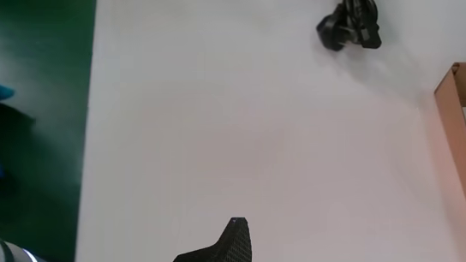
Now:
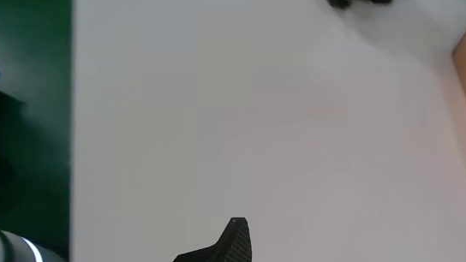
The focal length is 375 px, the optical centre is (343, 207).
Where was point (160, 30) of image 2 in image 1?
[167, 65]
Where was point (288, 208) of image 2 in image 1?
[274, 230]
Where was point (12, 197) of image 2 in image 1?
[16, 209]
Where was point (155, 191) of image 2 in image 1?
[153, 210]
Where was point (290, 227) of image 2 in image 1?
[275, 248]
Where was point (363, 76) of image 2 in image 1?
[350, 111]
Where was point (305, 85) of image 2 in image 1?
[296, 118]
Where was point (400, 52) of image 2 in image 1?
[385, 91]
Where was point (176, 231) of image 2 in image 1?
[169, 248]
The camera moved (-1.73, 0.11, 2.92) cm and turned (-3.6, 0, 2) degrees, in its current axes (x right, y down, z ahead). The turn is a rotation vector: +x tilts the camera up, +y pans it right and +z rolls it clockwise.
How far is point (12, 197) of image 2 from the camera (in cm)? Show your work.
Same point in image 1: (16, 209)
Lens distortion: too large to triangulate
Estimated depth ≈ 93.4 cm
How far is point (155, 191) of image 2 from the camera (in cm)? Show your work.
Same point in image 1: (153, 210)
Lens distortion: small
With the camera's turn undone = (153, 210) rotated by (3.6, 0, -2) degrees = (153, 193)
Disparity in x = 153 - 155 = -2 px, too small to triangulate
Estimated depth ≈ 30.7 cm
